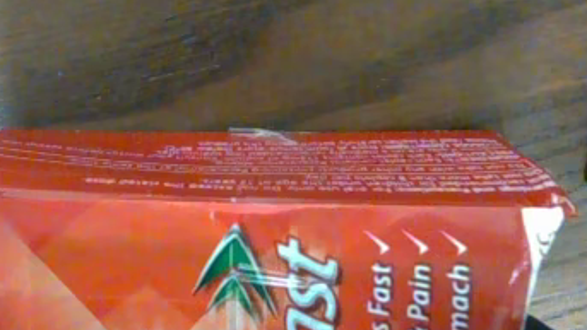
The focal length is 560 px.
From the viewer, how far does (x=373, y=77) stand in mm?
99

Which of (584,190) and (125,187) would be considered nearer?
(125,187)

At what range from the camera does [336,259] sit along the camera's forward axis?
0.069m

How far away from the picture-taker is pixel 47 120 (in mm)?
95

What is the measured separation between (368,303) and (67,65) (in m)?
0.063

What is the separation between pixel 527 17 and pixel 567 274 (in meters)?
0.052

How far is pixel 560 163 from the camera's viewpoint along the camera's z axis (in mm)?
109

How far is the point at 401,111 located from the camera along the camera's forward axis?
10.2 centimetres

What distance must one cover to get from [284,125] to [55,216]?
46 mm

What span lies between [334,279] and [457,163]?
2.6 cm

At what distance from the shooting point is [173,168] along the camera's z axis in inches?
2.94

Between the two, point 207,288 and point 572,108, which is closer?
point 207,288

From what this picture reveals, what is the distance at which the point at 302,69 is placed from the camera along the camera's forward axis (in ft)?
0.318

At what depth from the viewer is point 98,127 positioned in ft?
0.315

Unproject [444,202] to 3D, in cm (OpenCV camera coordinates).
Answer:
(1.8, 0.4, 7.0)

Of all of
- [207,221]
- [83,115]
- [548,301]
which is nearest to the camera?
[207,221]

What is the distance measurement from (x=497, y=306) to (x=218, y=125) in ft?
0.173

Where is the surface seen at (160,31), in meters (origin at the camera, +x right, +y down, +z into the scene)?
(-0.023, -0.023, 0.092)

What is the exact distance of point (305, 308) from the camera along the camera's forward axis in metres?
0.070

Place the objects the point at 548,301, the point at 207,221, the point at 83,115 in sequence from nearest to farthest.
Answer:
1. the point at 207,221
2. the point at 83,115
3. the point at 548,301

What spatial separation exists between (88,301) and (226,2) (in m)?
0.052

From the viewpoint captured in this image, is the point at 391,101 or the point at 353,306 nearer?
the point at 353,306

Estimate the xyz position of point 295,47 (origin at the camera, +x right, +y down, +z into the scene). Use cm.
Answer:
(0.0, -2.0, 9.6)
